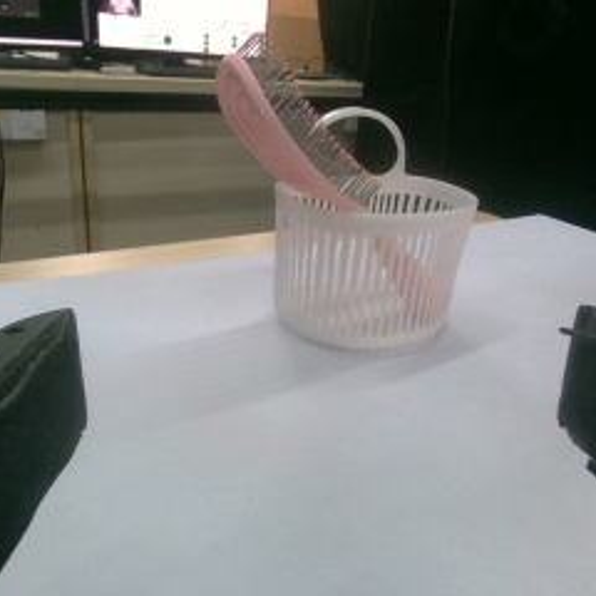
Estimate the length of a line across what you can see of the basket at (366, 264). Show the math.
Actual size: about 12.2 cm
Opposite edges: (275, 207), (460, 258)
Size in the image = sqrt((460 - 275)^2 + (258 - 207)^2) = 192 px
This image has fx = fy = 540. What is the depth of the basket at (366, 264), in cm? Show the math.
Distance from the camera = focal length * actual size / size in the image = 540 * 12.2 / 192 = 34.3 cm
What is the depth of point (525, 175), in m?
1.465
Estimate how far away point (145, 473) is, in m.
0.243
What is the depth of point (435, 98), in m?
1.506
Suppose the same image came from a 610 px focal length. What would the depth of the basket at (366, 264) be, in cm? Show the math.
Distance from the camera = focal length * actual size / size in the image = 610 * 12.2 / 192 = 38.8 cm
